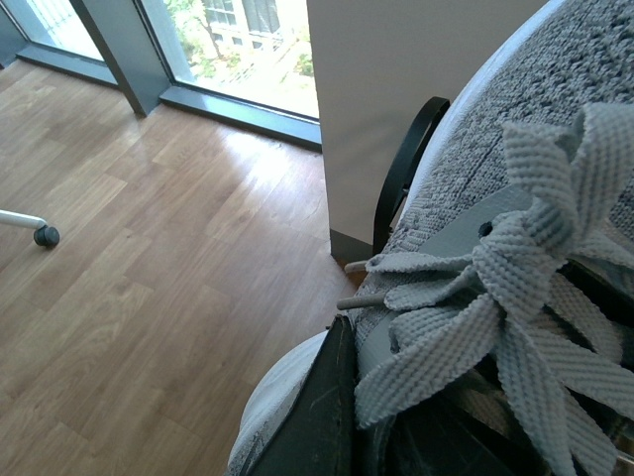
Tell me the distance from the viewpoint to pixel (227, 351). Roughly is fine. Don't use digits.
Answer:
eight hundred seventy millimetres
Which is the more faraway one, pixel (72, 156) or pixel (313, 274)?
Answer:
pixel (72, 156)
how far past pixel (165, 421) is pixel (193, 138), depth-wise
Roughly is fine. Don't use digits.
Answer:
five hundred twenty-nine millimetres
